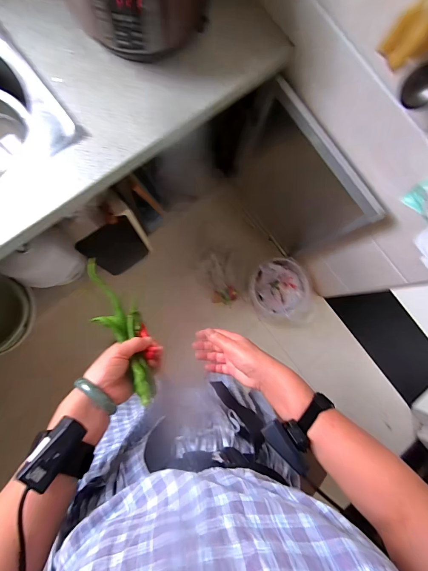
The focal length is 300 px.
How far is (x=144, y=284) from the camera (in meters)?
1.240

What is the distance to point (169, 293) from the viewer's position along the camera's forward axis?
1287mm

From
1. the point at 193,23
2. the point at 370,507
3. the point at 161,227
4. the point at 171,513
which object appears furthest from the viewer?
the point at 161,227

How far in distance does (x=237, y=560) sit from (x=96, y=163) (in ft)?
1.984

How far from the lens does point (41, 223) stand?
568mm

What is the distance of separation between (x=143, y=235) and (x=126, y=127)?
1.488 ft

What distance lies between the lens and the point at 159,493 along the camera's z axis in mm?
292

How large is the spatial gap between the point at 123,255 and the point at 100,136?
24.99 inches

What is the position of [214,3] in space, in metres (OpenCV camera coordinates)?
(0.000, -0.661, 0.697)

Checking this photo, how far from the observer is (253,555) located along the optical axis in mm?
213

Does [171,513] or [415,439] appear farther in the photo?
[415,439]

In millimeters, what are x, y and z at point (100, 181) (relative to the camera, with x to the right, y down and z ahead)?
(-220, -203, 577)

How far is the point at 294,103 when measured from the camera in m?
0.720

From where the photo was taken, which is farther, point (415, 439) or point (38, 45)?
point (415, 439)

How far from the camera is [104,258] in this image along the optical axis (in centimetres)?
113.2

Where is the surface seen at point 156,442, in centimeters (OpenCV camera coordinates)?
(-7.4, 20.4, 38.7)

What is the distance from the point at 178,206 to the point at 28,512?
109.9 centimetres

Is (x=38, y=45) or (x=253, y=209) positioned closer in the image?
(x=38, y=45)

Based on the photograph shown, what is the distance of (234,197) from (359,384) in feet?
3.306

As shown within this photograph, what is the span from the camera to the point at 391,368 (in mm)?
1457

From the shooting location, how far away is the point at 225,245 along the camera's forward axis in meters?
1.318

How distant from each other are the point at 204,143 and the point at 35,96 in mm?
701

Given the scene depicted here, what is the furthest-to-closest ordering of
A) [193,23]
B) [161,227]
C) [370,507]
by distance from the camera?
[161,227], [193,23], [370,507]
